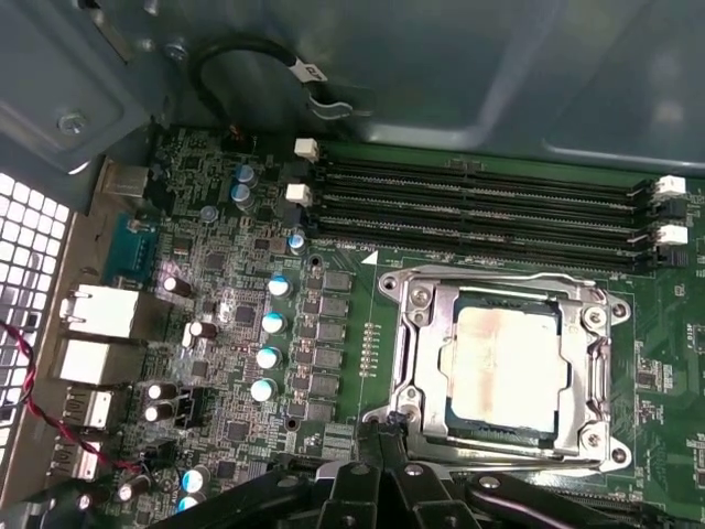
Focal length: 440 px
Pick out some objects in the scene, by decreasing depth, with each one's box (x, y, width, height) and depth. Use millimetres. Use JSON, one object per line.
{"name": "green motherboard", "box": [104, 129, 601, 399], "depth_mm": 191}
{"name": "black ram slot", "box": [326, 160, 306, 45], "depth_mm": 188}
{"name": "blue-topped capacitor", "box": [234, 164, 25, 24], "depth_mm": 188}
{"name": "black ram slot", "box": [323, 182, 308, 45], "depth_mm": 186}
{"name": "blue-topped capacitor", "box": [230, 184, 24, 26], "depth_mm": 186}
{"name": "black ram slot", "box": [316, 224, 317, 48], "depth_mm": 186}
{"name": "black ram slot", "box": [321, 204, 311, 47], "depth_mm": 184}
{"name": "blue-topped capacitor", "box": [288, 233, 19, 23], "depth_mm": 181}
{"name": "metal screw", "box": [411, 288, 20, 18], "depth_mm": 176}
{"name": "blue-topped capacitor", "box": [268, 273, 25, 26], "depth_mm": 176}
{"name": "blue-topped capacitor", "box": [262, 312, 26, 22], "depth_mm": 173}
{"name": "blue-topped capacitor", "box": [256, 346, 25, 23], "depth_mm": 171}
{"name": "metal screw", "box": [611, 449, 16, 15], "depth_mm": 166}
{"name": "metal screw", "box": [164, 42, 24, 20], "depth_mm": 148}
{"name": "metal screw", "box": [57, 111, 31, 25], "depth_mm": 127}
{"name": "red and black wire", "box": [0, 321, 142, 152], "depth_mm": 121}
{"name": "metal screw", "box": [479, 476, 21, 13], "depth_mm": 98}

